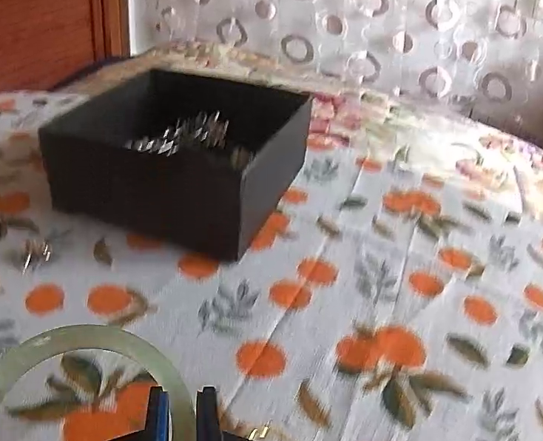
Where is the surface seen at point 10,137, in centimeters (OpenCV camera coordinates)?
(-22.3, -8.1, 35.0)

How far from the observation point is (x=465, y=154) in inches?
42.93

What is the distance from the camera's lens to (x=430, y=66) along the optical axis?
6.310 feet

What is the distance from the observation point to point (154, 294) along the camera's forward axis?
0.702ft

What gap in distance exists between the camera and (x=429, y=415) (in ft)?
0.575

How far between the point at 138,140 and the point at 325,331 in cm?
20.8

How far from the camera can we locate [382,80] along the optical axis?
203.1 centimetres

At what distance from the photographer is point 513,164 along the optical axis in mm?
1097

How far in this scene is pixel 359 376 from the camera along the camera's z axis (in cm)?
18.9

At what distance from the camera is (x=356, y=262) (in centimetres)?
25.1

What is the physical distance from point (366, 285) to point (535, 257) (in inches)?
5.70

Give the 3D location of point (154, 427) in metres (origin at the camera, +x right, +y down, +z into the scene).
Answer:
(-0.025, 0.046, 0.091)

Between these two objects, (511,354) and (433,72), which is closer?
(511,354)

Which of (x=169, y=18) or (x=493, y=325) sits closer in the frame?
(x=493, y=325)

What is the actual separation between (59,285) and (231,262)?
9.1 cm

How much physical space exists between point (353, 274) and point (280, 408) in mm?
94

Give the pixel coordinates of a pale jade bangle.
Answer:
(7, 382)

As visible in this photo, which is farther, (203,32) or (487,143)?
(203,32)
